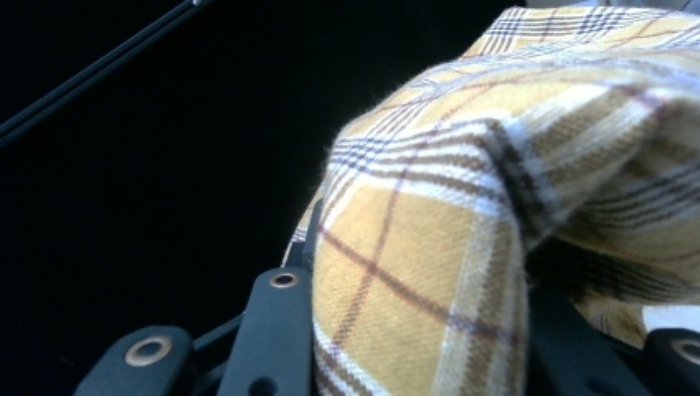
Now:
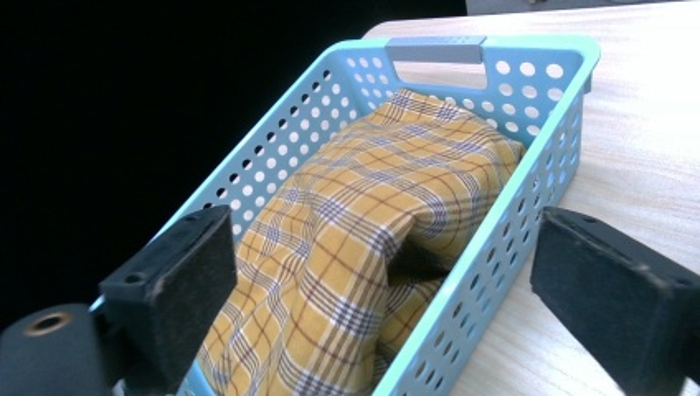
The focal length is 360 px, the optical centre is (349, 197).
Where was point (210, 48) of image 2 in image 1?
[305, 118]
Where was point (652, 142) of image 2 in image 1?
out of view
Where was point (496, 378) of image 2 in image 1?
out of view
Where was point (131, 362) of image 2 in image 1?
on the gripper
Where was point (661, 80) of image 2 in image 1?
out of view
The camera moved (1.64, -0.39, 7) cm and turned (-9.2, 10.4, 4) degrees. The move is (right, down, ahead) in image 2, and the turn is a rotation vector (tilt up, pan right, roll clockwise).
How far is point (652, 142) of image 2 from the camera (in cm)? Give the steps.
Match in image 1: out of view, so can't triangulate
Depth by eye ≈ 21.7 cm
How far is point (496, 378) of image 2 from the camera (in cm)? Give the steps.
Match in image 1: out of view, so can't triangulate
Depth by eye ≈ 18.4 cm
